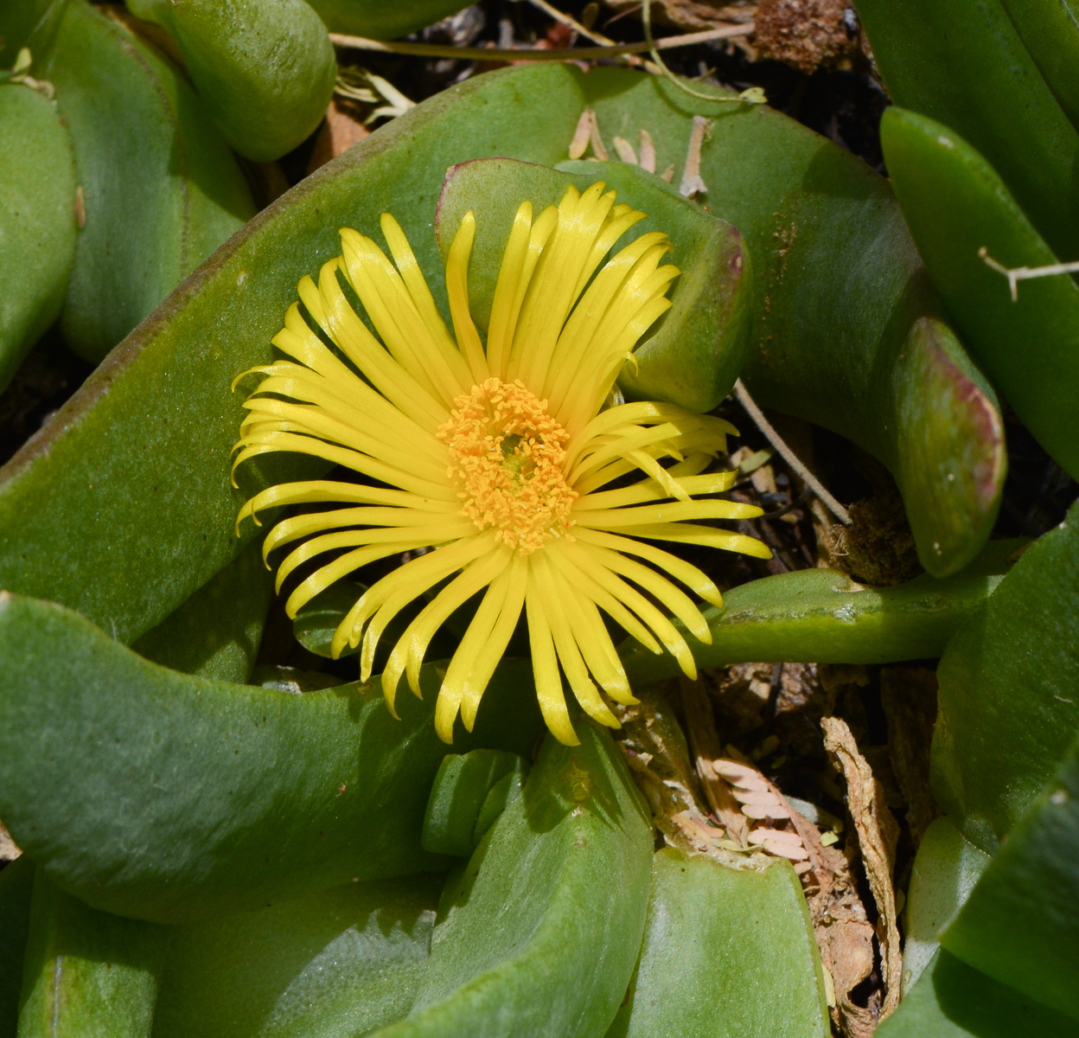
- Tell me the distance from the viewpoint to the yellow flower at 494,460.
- 16.2 cm
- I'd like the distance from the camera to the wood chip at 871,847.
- 15.5 cm
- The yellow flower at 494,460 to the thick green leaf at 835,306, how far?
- 3.6 cm
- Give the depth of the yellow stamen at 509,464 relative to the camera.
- 16.4 cm
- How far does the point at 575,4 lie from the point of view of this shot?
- 19.5 cm
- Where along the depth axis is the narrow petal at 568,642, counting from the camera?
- 14.7 cm
